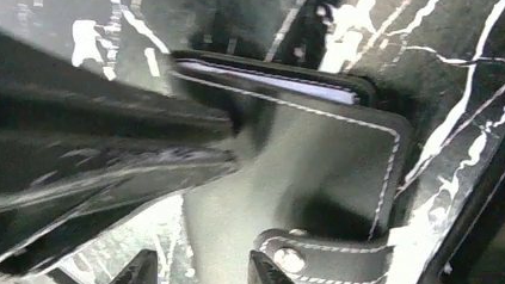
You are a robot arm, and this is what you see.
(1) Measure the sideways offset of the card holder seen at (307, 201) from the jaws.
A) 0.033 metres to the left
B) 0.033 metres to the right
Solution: B) 0.033 metres to the right
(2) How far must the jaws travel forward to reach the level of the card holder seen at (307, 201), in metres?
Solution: 0.014 metres
